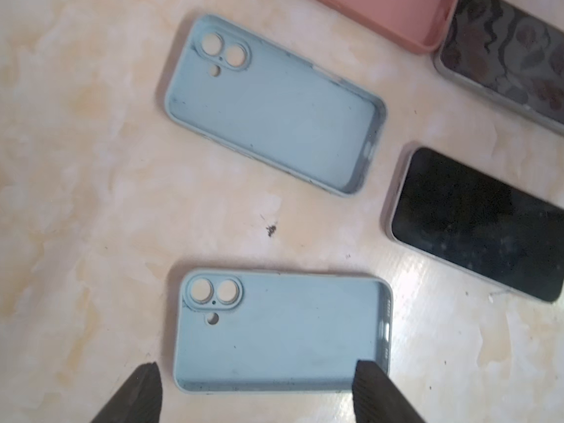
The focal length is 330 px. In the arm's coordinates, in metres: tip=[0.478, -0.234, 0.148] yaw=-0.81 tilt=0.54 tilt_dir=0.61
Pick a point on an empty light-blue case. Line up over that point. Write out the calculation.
Empty light-blue case: pixel (280, 328)
Going straight down, the gripper lands at: (233, 288)
Gap right in the image ≈ 0.033 m
Gap up in the image ≈ -0.027 m
Image right, in the arm's axes = (cos(yaw), sin(yaw)) = (cos(-0.81), sin(-0.81)) = (0.689, -0.724)
Image up, in the arm's axes = (-sin(yaw), cos(yaw)) = (0.724, 0.689)
Move = gap right × image right + gap up × image up = 0.033 × (0.689, -0.724) + (-0.027) × (0.724, 0.689) = (0.003, -0.042) m
Target = tip + move = (0.478, -0.234) + (0.003, -0.042) = (0.481, -0.276) m
Length of the move = √(0.003² + (-0.042)²) = 0.042 m
Lined up already (within 0.02 m)? 0.042 ≥ 0.02, so no
